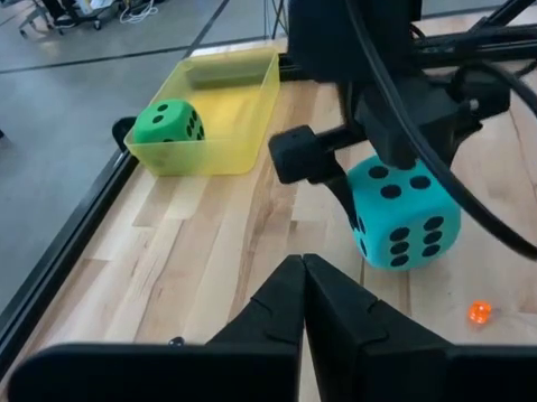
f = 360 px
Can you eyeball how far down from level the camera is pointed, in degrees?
45
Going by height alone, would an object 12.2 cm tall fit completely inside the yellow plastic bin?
no
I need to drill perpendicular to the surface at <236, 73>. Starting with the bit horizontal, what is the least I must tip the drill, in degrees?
7
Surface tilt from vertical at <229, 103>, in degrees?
89
